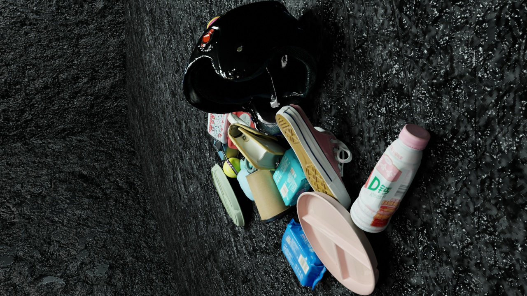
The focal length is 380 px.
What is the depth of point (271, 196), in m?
0.91
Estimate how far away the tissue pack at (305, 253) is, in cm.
91.2
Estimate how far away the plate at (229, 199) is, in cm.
127.7
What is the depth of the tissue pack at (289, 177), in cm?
88.7
